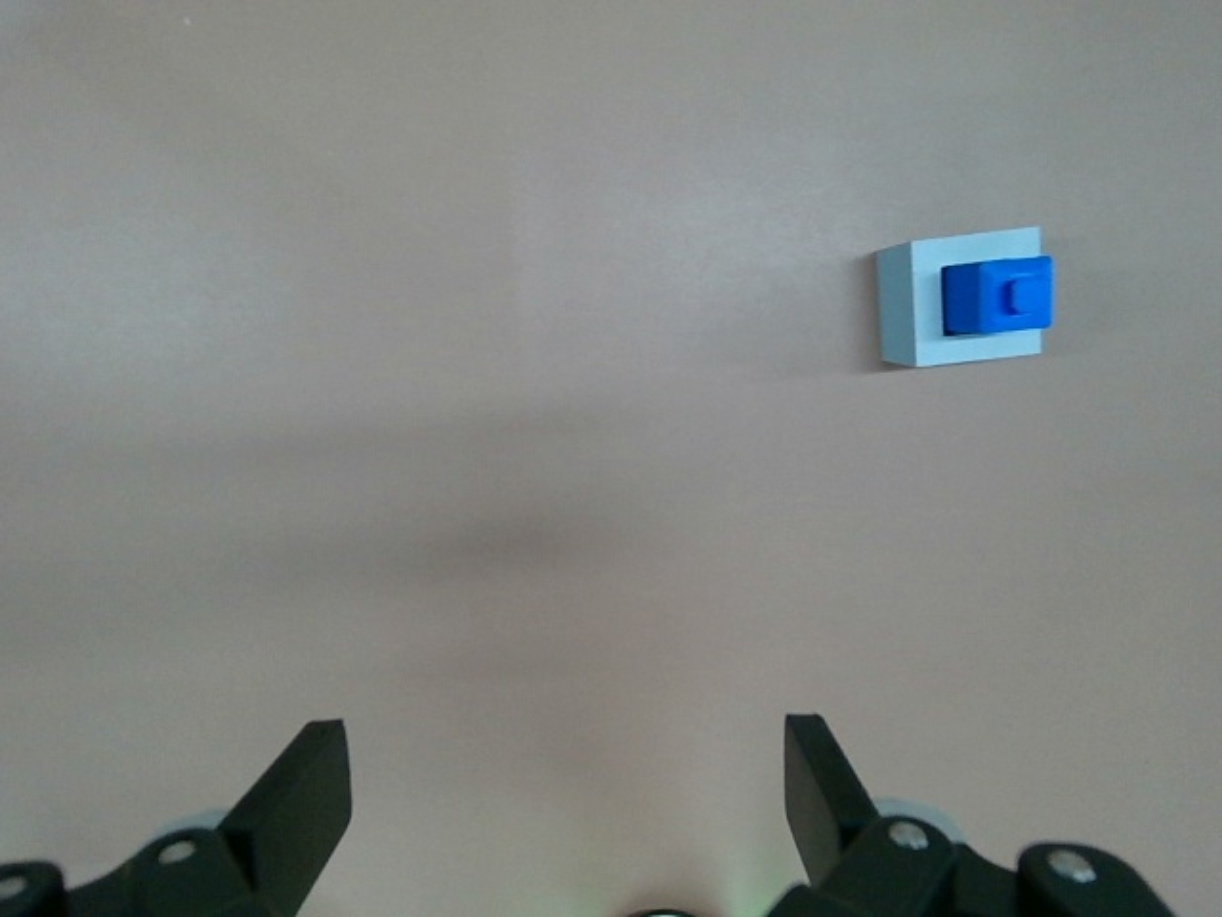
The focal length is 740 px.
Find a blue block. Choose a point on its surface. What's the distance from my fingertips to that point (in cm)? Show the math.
Where the fingertips would meet: pixel (573, 712), depth ≈ 15.5 cm
Blue block: pixel (990, 297), depth ≈ 47.9 cm
Forward = object depth − fingertip depth = 47.9 − 15.5 = 32.4 cm
Right of the fingertips ≈ 25.2 cm
Down from the fingertips ≈ -16.0 cm
Distance = √(forward² + right² + down²) = √(32.4² + 25.2² + (-16.0)²) = 44.1 cm
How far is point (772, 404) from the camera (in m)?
0.624
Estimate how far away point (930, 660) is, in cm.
66.1
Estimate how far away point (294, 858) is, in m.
0.116
